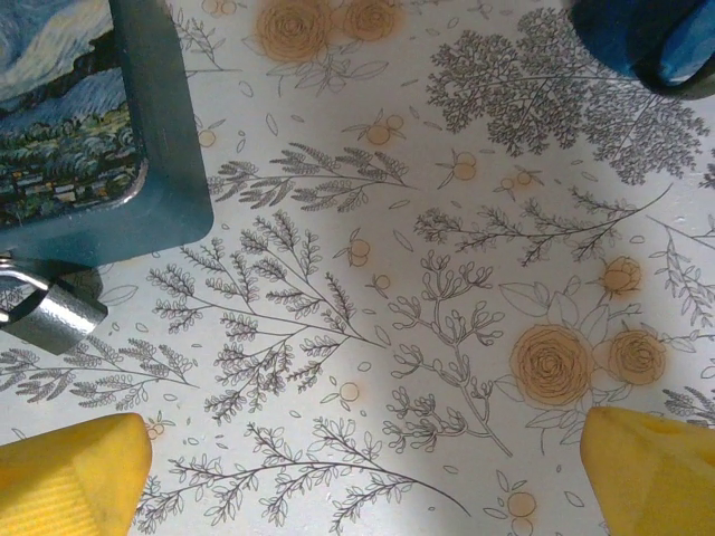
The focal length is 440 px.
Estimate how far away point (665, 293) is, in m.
0.211
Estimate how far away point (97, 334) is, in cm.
21.5
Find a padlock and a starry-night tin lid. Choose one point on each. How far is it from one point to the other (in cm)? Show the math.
Padlock: at (56, 317), depth ≈ 19.3 cm
Starry-night tin lid: at (70, 159), depth ≈ 14.8 cm
Gap in the image plane ≈ 7.0 cm
Depth gap = 19.3 - 14.8 = 4.5 cm
Distance = sqrt(gap in the image plane^2 + depth gap^2) = sqrt(7.0^2 + 4.5^2) = 8.3 cm
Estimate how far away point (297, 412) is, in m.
0.207
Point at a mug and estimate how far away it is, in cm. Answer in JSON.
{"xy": [659, 41], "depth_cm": 19.2}
